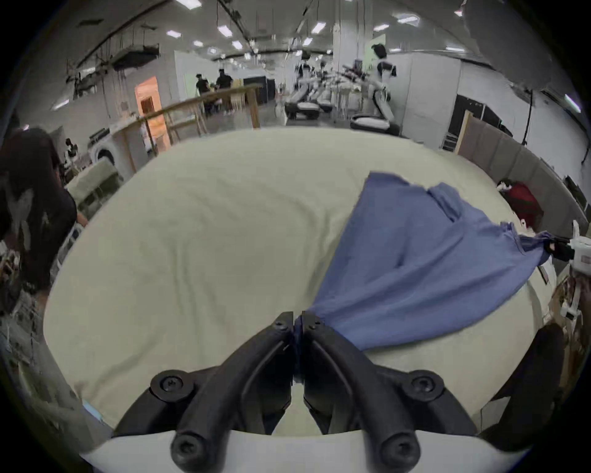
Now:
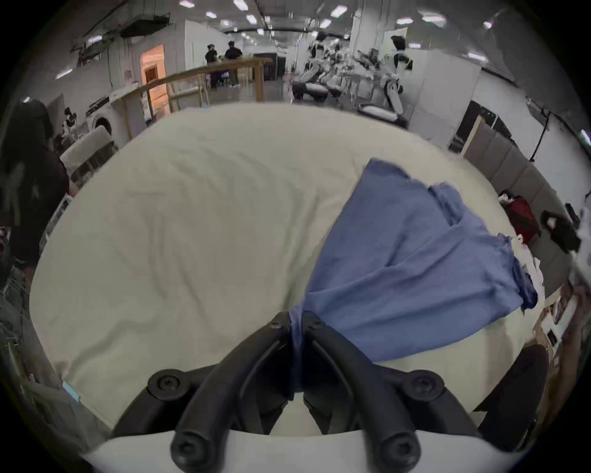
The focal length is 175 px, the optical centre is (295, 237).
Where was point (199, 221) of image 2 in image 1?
[215, 244]
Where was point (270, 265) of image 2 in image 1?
[287, 279]
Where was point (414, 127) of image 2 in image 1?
[406, 132]
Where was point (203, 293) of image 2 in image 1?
[226, 309]
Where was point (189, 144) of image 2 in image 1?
[197, 173]
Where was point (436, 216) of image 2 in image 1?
[437, 216]
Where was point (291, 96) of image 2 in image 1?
[285, 117]
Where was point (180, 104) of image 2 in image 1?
[178, 133]
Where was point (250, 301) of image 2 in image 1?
[271, 312]
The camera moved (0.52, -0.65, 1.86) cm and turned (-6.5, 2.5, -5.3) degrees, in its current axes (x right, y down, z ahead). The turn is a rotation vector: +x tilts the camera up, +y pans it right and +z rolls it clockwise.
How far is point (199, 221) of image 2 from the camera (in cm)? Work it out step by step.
In image 1: (215, 244)
Lens distortion: too large to triangulate
Depth ≈ 21.4 cm
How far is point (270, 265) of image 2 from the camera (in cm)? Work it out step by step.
In image 1: (287, 279)
Lens distortion: small
Corrected for the turn = (287, 279) rotated by (6.5, -2.5, 5.3) degrees = (277, 257)
Parallax in y = 257 - 265 = -8 px, too small to triangulate
Depth ≈ 18.7 cm
